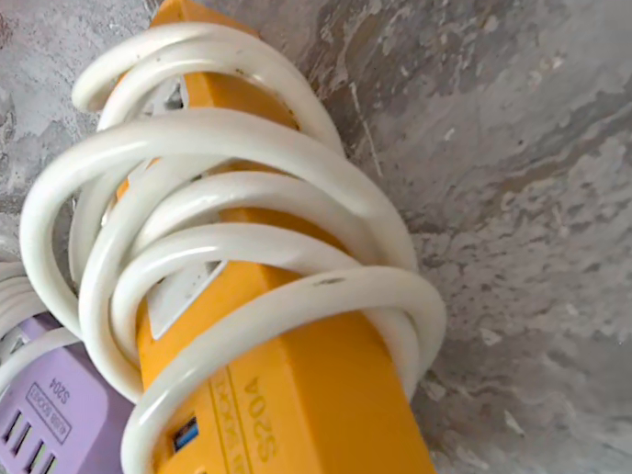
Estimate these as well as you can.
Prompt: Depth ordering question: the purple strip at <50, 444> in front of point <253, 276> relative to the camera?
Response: No

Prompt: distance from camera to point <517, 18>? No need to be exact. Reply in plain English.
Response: Point <517, 18> appears at a camera distance of 14 centimeters.

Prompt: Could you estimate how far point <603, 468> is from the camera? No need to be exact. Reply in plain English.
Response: Point <603, 468> lies at roughly 13 centimeters from the camera.

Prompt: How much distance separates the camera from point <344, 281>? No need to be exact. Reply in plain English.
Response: The distance between the lens and point <344, 281> is 12 centimeters.

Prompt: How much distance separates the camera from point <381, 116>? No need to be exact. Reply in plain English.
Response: Seen from the camera, point <381, 116> lies at a depth of 17 centimeters.

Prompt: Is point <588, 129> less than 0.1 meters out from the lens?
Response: No

